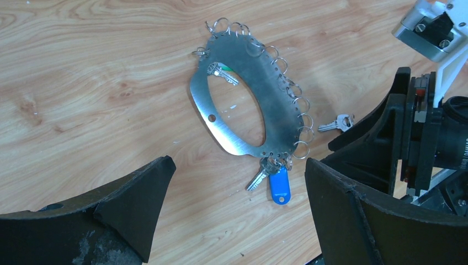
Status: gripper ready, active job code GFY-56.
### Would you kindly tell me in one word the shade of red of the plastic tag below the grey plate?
Blue

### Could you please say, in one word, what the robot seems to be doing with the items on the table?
Handling

### Determine if the end effector, advanced 0.077 m along its pointing direction, would still be short of the small silver key located at (x=256, y=179). (Y/N)
N

### Please estimate how far the smooth blue plastic tag located at (x=280, y=186) lies ahead of the gripper tips along its pointing axis. Measure in m.
0.049 m

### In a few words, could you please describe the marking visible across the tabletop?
Wood grain with small knots

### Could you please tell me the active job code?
The active job code is GFY-56.

